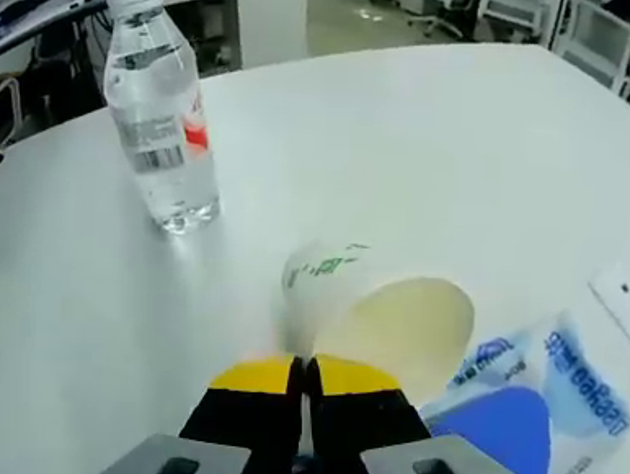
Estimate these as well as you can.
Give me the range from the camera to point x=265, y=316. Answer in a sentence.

The camera is 0.207 m from point x=265, y=316.

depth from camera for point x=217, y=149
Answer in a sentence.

It's about 0.310 m away.

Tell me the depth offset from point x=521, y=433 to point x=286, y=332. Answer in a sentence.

Point x=286, y=332 is farther by 0.063 m.

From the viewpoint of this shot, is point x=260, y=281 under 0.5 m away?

Yes

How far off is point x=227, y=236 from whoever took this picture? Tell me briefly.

Depth: 0.245 m.

